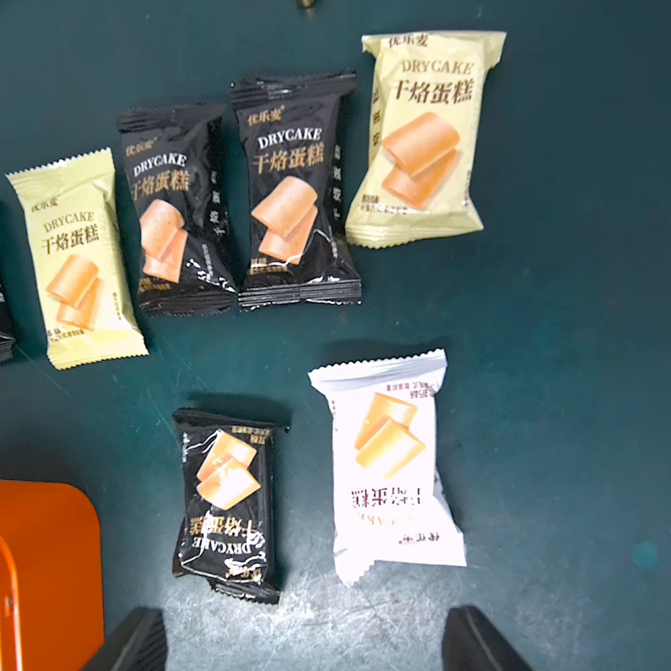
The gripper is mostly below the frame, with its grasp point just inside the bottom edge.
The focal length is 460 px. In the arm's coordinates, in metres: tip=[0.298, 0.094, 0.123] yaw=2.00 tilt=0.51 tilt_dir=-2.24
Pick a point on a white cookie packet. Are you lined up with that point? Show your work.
White cookie packet: at (394, 522)
Going straight down, the gripper lands at: (344, 509)
Offset right in the image ≈ 0.020 m
Offset up in the image ≈ -0.004 m
Image right, in the arm's axes = (cos(yaw), sin(yaw)) = (cos(2.00), sin(2.00)) = (-0.416, 0.909)
Image up, in the arm's axes = (-sin(yaw), cos(yaw)) = (-0.909, -0.416)
Move = offset right × image right + offset up × image up = 0.020 × (-0.416, 0.909) + (-0.004) × (-0.909, -0.416) = (-0.005, 0.020) m
New position = tip + move = (0.298, 0.094) + (-0.005, 0.020) = (0.293, 0.114) m
Length of the move = √((-0.005)² + 0.020²) = 0.021 m
Lined up (within 0.02 m)? 0.021 ≥ 0.02, so no
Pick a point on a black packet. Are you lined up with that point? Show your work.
Black packet: at (290, 110)
Going straight down, the gripper lands at: (344, 509)
Offset right in the image ≈ -0.023 m
Offset up in the image ≈ 0.157 m
Image right, in the arm's axes = (cos(yaw), sin(yaw)) = (cos(2.00), sin(2.00)) = (-0.416, 0.909)
Image up, in the arm's axes = (-sin(yaw), cos(yaw)) = (-0.909, -0.416)
Move = offset right × image right + offset up × image up = -0.023 × (-0.416, 0.909) + 0.157 × (-0.909, -0.416) = (-0.133, -0.086) m
New position = tip + move = (0.298, 0.094) + (-0.133, -0.086) = (0.165, 0.008) m
Length of the move = √((-0.133)² + (-0.086)²) = 0.158 m
Lined up (within 0.02 m)? 0.158 ≥ 0.02, so no
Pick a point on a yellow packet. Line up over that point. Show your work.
Yellow packet: at (64, 192)
Going straight down, the gripper lands at: (344, 509)
Offset right in the image ≈ -0.137 m
Offset up in the image ≈ 0.136 m
Image right, in the arm's axes = (cos(yaw), sin(yaw)) = (cos(2.00), sin(2.00)) = (-0.416, 0.909)
Image up, in the arm's axes = (-sin(yaw), cos(yaw)) = (-0.909, -0.416)
Move = offset right × image right + offset up × image up = -0.137 × (-0.416, 0.909) + 0.136 × (-0.909, -0.416) = (-0.067, -0.181) m
New position = tip + move = (0.298, 0.094) + (-0.067, -0.181) = (0.231, -0.087) m
Length of the move = √((-0.067)² + (-0.181)²) = 0.193 m
Lined up already (within 0.02 m)? 0.193 ≥ 0.02, so no
